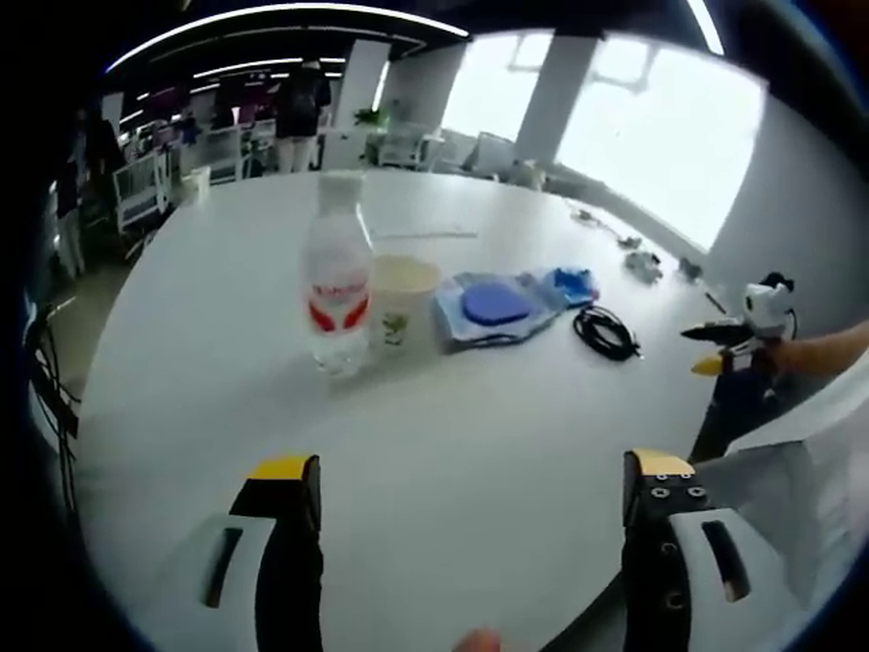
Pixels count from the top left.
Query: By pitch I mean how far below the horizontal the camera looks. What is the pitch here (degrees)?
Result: 40
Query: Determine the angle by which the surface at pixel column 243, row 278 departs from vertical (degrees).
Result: 90
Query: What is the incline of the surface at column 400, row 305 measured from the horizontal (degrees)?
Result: 88
